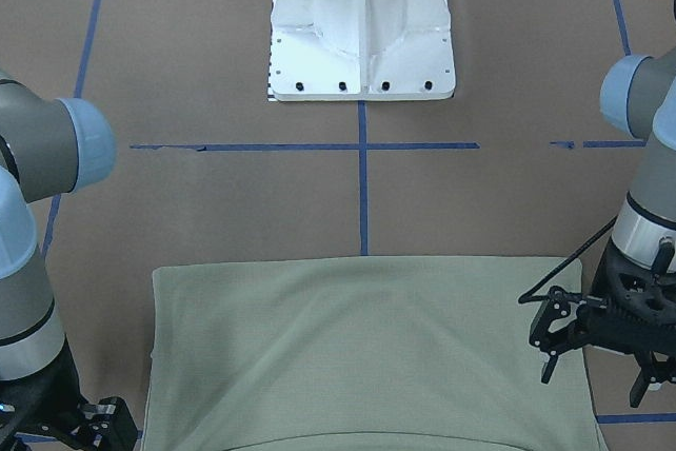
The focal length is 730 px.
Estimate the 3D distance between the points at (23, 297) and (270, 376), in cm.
36.4
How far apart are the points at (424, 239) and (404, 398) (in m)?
0.224
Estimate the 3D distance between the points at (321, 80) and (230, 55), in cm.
15.2
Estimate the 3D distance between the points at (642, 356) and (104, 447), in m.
0.499
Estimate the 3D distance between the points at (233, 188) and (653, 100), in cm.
54.4
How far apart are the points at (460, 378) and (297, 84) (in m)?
0.484
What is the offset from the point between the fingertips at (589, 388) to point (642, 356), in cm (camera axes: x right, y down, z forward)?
3.7, -3.4, -5.9
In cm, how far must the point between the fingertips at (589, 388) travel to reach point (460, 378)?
16.5
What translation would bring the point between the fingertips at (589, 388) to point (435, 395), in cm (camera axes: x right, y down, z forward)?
-15.5, 1.6, 9.9
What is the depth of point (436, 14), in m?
1.051
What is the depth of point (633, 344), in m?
0.676
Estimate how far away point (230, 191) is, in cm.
95.9
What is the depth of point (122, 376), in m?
0.848
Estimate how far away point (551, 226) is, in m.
0.961
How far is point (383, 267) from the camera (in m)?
0.909
